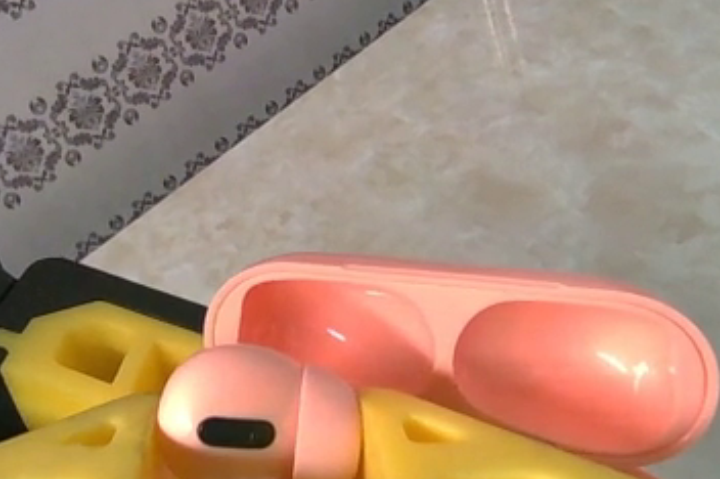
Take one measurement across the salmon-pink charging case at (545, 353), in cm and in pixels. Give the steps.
Real span ≈ 5.6 cm
Edge pixels: (253, 266), (716, 404)
Span in pixels = √((716 − 253)² + (404 − 266)²) = 483 px
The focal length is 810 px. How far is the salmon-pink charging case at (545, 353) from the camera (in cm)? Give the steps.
Distance = focal length × real span ÷ span in pixels = 810 × 5.6 ÷ 483 = 9.4 cm
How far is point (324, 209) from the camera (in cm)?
57.2
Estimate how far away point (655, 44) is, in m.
0.574
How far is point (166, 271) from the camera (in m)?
0.584
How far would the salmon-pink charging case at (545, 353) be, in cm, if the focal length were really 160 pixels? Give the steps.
Distance = focal length × real span ÷ span in pixels = 160 × 5.6 ÷ 483 = 1.9 cm
